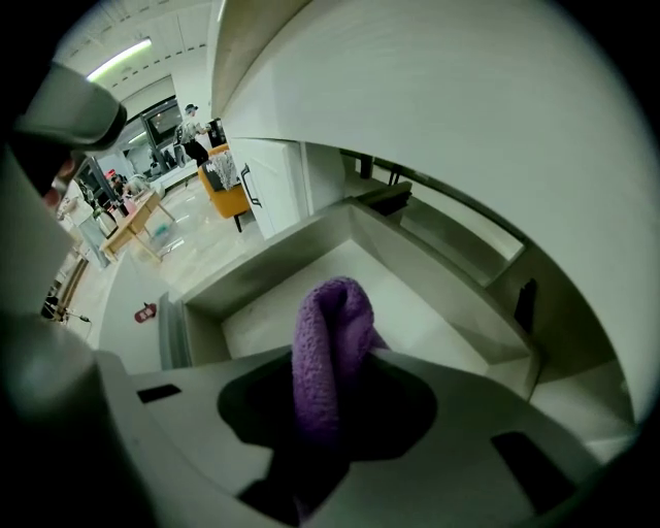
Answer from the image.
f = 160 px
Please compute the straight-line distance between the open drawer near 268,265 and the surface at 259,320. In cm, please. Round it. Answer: Roughly 6 cm in a straight line.
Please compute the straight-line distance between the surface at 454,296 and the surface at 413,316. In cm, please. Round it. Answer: Roughly 5 cm in a straight line.
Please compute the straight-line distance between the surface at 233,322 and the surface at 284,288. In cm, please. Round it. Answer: Roughly 7 cm in a straight line.
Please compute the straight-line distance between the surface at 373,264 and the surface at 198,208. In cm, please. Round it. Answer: Roughly 219 cm in a straight line.
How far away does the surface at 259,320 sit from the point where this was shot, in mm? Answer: Looks like 159 mm.
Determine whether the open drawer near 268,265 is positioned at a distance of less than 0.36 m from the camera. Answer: yes
